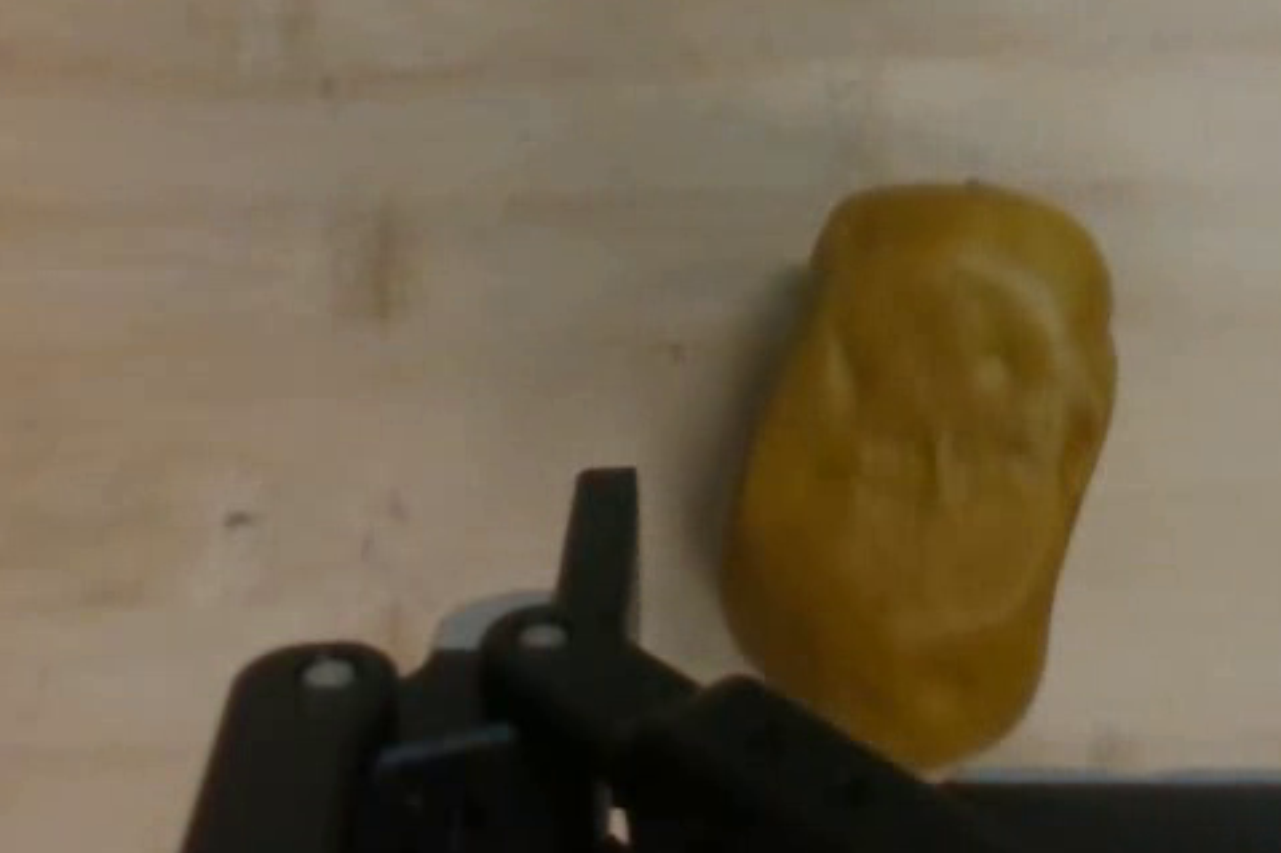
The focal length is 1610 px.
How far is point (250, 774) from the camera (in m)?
0.11
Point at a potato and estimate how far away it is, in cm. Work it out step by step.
Pixel: (934, 453)
Edge pixels: (753, 423), (1078, 512)
Apparent size = sqrt((1078 - 753)^2 + (512 - 423)^2) = 337 px
Physical size: about 5.2 cm
Depth = focal length * physical size / apparent size = 1610 * 5.2 / 337 = 24.8 cm
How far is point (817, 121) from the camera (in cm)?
30.3
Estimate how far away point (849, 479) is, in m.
0.25
